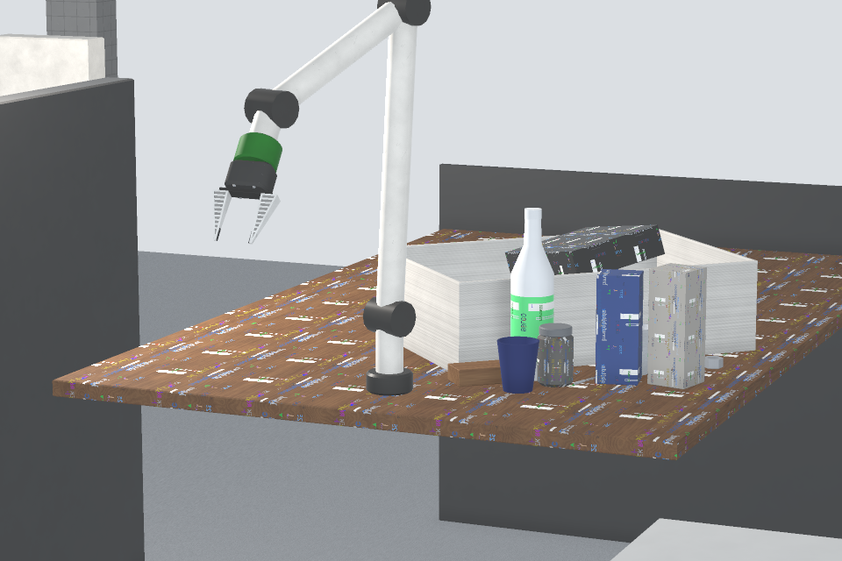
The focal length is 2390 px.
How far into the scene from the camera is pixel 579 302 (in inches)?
169.53

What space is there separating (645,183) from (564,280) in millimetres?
1391

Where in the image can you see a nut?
(714, 362)

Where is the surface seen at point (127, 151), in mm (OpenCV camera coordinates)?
(-666, -294, 5420)

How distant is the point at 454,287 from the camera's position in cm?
423.2

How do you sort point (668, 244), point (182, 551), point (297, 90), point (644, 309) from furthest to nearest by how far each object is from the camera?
point (182, 551), point (668, 244), point (644, 309), point (297, 90)

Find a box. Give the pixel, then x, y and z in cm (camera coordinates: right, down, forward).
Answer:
(598, 249), at (32.5, -5.7, 436.3)

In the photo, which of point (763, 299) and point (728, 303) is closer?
point (728, 303)

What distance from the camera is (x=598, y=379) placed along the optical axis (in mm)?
4183

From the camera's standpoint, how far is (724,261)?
4540mm

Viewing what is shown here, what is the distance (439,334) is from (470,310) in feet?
0.359

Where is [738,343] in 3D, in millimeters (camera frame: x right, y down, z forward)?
(592, 117, 4444)

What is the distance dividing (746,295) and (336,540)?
172.0cm

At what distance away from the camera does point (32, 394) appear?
5.120m

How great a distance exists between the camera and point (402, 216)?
4.066m

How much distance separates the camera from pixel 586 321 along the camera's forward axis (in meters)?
4.318

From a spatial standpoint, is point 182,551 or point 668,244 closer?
point 668,244

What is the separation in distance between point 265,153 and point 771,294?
1522 millimetres

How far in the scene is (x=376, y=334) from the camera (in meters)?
4.104
